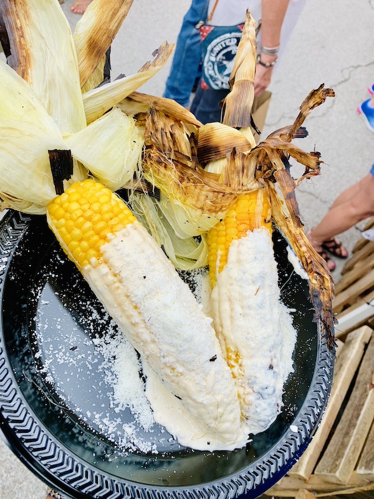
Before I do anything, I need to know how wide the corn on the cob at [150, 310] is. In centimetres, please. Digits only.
4.8
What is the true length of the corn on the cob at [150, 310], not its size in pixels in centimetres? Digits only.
19.0
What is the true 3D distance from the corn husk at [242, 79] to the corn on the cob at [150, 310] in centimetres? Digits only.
18.1
